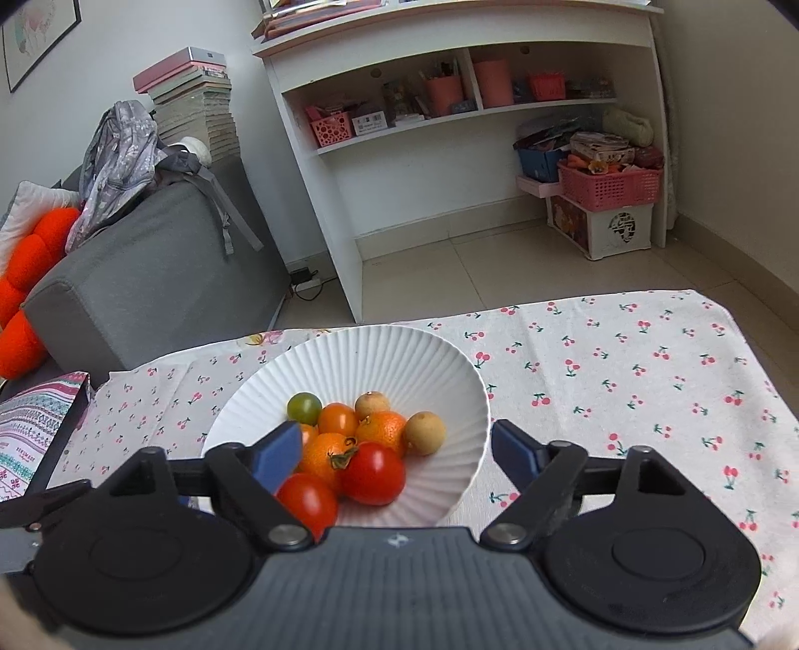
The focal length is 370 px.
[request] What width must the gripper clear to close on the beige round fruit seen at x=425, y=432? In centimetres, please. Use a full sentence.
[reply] To fit around the beige round fruit seen at x=425, y=432, the fingers should spread 2.4 centimetres.
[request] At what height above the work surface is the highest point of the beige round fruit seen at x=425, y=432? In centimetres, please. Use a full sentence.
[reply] Measured up from the work surface, the highest point of the beige round fruit seen at x=425, y=432 is at 4.4 centimetres.
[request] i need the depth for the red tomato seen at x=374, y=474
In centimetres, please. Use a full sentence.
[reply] The camera sees the red tomato seen at x=374, y=474 at a depth of 19.1 centimetres.
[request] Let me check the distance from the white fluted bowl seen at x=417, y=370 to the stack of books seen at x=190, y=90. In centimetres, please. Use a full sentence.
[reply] The actual distance between the white fluted bowl seen at x=417, y=370 and the stack of books seen at x=190, y=90 is close to 97.5 centimetres.
